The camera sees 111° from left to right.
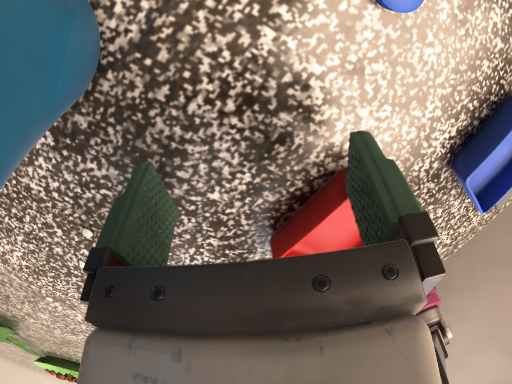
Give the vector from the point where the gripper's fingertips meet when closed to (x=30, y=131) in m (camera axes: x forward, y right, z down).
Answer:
(-0.072, -0.068, -0.010)

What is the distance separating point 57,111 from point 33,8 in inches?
1.60

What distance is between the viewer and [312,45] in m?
0.112

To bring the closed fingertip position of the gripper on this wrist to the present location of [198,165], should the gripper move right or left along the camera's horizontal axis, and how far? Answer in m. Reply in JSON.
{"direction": "left", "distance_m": 0.032}

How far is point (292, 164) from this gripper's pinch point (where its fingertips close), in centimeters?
3.9

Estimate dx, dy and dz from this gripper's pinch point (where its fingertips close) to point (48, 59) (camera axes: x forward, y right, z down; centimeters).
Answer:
(-7.4, -6.3, -3.3)

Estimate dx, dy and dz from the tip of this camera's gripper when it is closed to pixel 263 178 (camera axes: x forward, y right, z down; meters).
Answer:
(0.034, 0.006, 0.000)

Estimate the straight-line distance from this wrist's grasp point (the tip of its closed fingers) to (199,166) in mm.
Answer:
39

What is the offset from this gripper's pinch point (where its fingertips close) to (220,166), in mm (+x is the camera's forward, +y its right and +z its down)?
(24, -20, -7)

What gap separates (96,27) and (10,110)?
2.57 inches

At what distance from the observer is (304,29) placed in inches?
4.19

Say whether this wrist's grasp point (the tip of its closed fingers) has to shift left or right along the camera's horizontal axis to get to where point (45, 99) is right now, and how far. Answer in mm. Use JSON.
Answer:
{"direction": "left", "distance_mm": 66}

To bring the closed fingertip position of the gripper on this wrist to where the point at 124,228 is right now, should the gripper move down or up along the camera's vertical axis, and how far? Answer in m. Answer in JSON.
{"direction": "down", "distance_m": 0.023}

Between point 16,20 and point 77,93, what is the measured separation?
5.3cm

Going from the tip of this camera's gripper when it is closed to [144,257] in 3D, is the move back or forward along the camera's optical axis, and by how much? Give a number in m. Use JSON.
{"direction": "back", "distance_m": 0.027}

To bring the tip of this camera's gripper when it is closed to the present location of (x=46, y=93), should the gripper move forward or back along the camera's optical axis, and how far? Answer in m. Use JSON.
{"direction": "back", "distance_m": 0.069}

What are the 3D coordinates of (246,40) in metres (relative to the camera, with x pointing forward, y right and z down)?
(0.108, -0.004, -0.070)

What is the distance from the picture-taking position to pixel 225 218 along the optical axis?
18.5cm

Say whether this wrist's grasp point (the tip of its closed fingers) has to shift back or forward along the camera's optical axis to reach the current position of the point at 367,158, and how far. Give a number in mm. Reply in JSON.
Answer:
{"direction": "back", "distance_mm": 33}

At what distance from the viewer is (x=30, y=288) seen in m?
0.238
